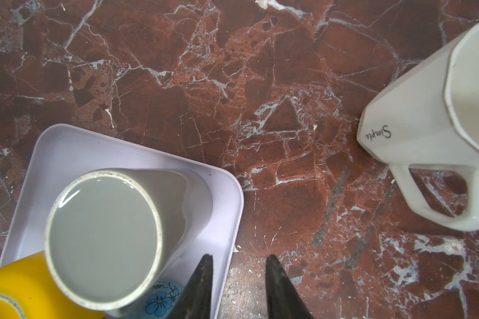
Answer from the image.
For a straight-on approach to the white mug at [430, 122], what lateral and vertical repositioning does the gripper need first?
Answer: right by 121 mm and up by 56 mm
Determine how far the end effector tips are from the yellow mug at [23, 295].
Answer: 163 mm
Please estimate how far the white mug at [430, 122] lies ahead of the gripper tips along its pointing axis.
Answer: 46 mm
